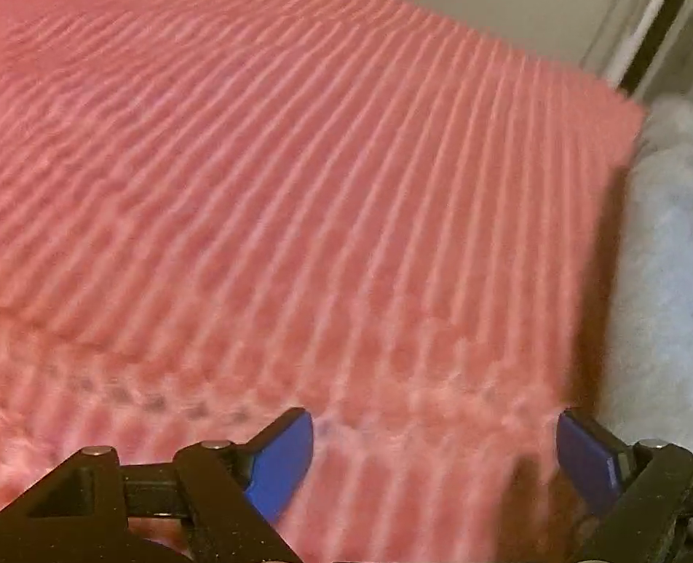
Q1. Locate the bedspread and estimate the distance from the camera (mm).
A1. (212,168), 245 mm

